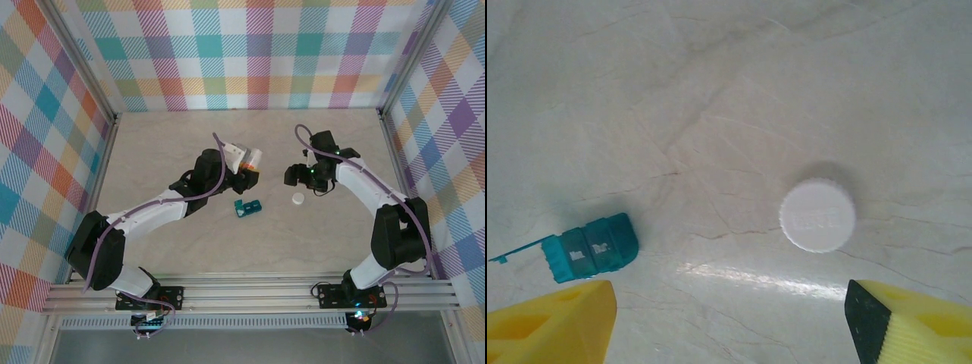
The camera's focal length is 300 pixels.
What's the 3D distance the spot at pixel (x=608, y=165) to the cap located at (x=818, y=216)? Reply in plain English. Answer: The cap located at (x=818, y=216) lies at a distance from the spot at pixel (x=608, y=165) of about 16.2 cm.
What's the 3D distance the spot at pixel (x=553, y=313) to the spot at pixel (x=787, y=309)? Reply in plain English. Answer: The spot at pixel (x=787, y=309) lies at a distance from the spot at pixel (x=553, y=313) of about 16.3 cm.
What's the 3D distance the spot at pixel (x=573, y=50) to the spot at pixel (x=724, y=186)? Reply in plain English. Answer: The spot at pixel (x=724, y=186) lies at a distance from the spot at pixel (x=573, y=50) of about 15.7 cm.
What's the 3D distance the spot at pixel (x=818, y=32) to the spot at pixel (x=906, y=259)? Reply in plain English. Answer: The spot at pixel (x=906, y=259) lies at a distance from the spot at pixel (x=818, y=32) of about 13.4 cm.
